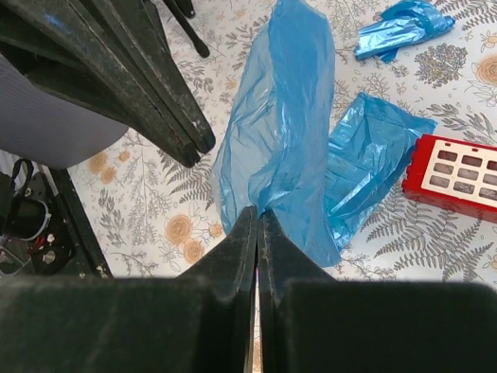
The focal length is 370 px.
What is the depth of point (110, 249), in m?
0.525
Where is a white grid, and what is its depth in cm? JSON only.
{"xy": [462, 150], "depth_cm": 36.1}
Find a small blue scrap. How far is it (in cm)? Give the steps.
Pixel: (411, 21)
Edges: (389, 8), (408, 45)
Apparent span = sqrt((408 - 389)**2 + (45 - 8)**2) = 42 px
Physical span ~ 5.2 cm
Distance = focal length * physical span / apparent span = 370 * 5.2 / 42 = 45.8 cm
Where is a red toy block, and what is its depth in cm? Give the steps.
Pixel: (470, 179)
Edges: (456, 211), (473, 144)
Apparent span = sqrt((473 - 456)**2 + (211 - 144)**2) = 69 px
Physical span ~ 6.7 cm
Distance = focal length * physical span / apparent span = 370 * 6.7 / 69 = 35.9 cm
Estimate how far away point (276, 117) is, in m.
0.130
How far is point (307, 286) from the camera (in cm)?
3.4
